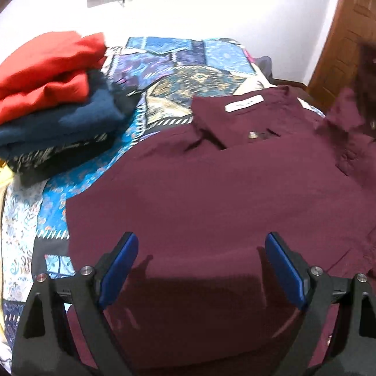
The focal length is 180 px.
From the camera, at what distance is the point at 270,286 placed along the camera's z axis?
11.0 cm

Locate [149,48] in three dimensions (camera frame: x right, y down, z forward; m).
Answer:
(-0.153, -0.516, 0.499)

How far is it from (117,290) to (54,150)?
0.266 meters

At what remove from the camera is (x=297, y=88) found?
1627 mm

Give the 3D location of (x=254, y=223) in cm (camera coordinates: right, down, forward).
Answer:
(5.9, 3.2, 14.9)

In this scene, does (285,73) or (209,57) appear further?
(285,73)

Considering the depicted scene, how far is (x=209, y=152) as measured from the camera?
0.221 metres

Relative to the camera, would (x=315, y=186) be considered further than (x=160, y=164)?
No

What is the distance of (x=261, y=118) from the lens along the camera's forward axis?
0.240 meters

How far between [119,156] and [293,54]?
6.923 ft

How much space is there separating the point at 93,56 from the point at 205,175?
9.50 inches

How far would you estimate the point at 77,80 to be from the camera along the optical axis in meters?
0.174

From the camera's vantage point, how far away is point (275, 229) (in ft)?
0.458

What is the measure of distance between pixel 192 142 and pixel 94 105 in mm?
154

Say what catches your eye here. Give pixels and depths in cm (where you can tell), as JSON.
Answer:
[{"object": "white label", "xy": [244, 102], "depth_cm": 26.1}, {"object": "large maroon shirt", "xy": [215, 185], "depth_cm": 18.6}, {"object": "lifted fabric", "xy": [375, 87]}, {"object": "wooden door", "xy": [354, 43]}]

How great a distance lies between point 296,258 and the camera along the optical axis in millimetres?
76

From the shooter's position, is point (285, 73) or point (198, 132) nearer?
point (198, 132)

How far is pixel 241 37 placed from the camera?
108.9cm
